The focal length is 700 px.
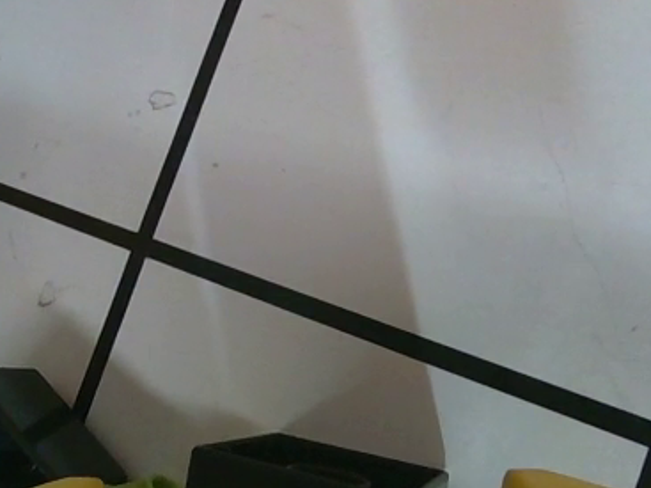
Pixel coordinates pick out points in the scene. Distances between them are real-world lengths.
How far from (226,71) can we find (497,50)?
0.175 feet

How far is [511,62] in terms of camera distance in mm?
125

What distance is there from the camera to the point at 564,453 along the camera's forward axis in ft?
0.364

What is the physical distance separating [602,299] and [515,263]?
14mm

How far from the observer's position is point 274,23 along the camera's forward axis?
0.142 meters

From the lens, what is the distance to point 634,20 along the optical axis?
12.0 cm

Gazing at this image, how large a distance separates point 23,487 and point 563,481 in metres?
0.085

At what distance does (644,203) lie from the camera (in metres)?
0.114

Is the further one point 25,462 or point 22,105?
point 22,105

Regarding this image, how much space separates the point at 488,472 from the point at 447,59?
0.072 meters

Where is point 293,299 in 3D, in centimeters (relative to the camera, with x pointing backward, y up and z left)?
(-12.9, -1.0, 0.6)

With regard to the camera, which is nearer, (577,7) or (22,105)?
(577,7)

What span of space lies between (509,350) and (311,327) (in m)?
0.035

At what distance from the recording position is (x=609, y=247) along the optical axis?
0.376 ft

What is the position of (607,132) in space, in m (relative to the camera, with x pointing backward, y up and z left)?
(-0.118, 0.018, -0.046)

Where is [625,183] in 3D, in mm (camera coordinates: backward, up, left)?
(-116, 10, -48)

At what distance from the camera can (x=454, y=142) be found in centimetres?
12.5

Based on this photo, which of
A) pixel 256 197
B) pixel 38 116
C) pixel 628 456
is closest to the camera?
pixel 628 456

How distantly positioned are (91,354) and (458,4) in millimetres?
99

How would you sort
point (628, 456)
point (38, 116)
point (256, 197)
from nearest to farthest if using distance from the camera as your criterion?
1. point (628, 456)
2. point (256, 197)
3. point (38, 116)

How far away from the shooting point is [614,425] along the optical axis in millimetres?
110

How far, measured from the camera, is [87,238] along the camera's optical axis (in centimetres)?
14.6

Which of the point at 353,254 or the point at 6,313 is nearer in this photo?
the point at 353,254
